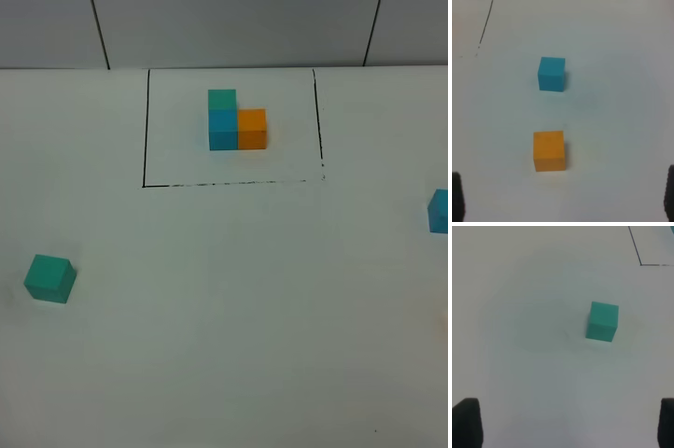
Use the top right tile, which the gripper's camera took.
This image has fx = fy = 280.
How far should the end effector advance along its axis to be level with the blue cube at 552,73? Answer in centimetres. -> 33.6 cm.
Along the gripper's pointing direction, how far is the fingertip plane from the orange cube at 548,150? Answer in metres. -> 0.216 m.
